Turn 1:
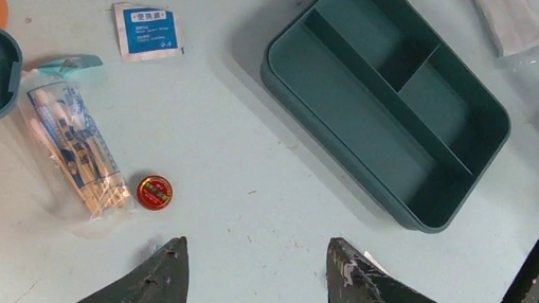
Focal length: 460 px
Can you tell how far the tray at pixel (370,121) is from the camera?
411 mm

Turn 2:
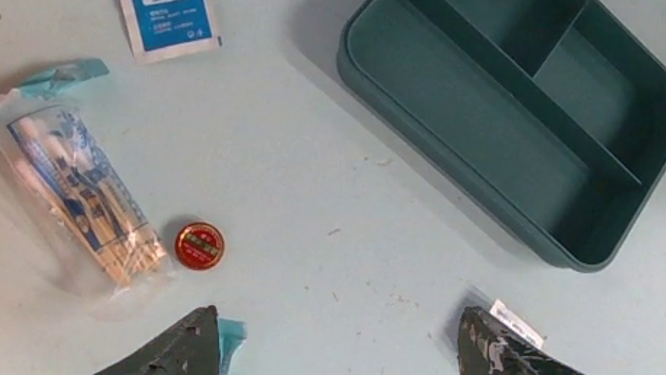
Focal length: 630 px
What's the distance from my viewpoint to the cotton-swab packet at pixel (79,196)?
307 mm

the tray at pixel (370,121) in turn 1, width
216 mm

